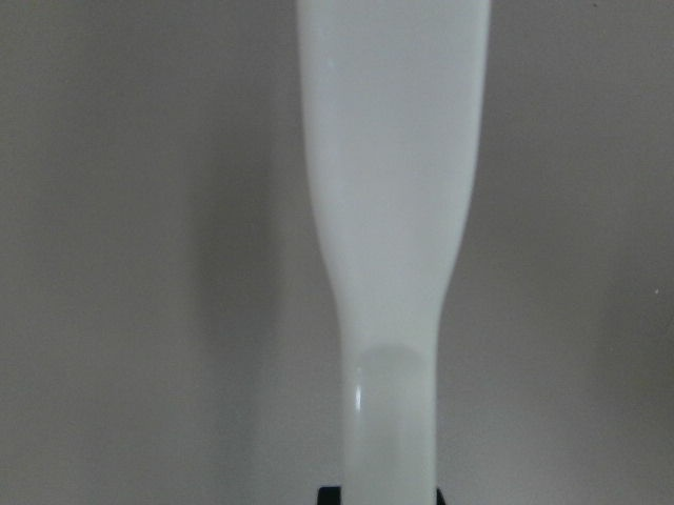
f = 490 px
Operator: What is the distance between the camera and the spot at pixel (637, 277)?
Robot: 0.349 m
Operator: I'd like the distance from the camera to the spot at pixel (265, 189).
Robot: 0.322 m
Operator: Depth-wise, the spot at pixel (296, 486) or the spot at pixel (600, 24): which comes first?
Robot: the spot at pixel (600, 24)
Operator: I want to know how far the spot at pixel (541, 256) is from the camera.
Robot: 0.342 m
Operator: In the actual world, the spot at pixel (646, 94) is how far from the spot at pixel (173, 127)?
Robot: 0.310 m
